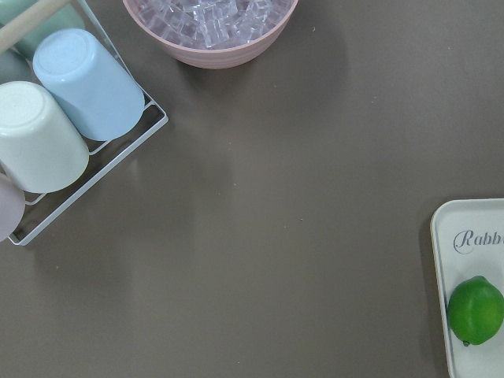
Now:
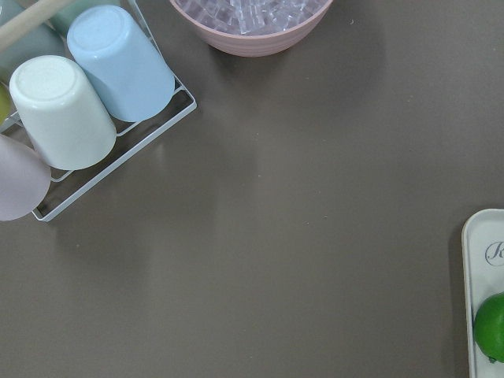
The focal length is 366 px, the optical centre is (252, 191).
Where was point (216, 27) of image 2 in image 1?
[181, 43]
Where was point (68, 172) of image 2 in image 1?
[42, 194]
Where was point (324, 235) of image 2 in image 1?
[301, 236]
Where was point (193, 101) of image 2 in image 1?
[164, 115]
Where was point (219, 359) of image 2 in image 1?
[208, 367]
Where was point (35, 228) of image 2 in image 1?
[12, 253]
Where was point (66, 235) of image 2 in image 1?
[45, 258]
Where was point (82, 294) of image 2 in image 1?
[65, 316]
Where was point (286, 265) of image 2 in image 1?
[267, 269]
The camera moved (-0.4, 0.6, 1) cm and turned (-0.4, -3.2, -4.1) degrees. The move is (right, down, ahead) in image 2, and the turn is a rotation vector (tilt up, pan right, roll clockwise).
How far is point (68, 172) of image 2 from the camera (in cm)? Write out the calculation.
Match in image 1: (42, 194)
Lens distortion: small
With the camera's turn undone = (42, 194) rotated by (0.4, 3.2, 4.1) degrees = (69, 178)
Parallax in y = 178 − 172 = 6 px, too small to triangulate
Depth ≈ 42.9 cm
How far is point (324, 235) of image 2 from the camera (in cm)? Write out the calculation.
Match in image 1: (301, 236)
Lens distortion: small
With the camera's turn undone = (301, 236) rotated by (0.4, 3.2, 4.1) degrees = (319, 238)
Parallax in x = 319 − 324 = -5 px, too small to triangulate
Depth ≈ 41.8 cm
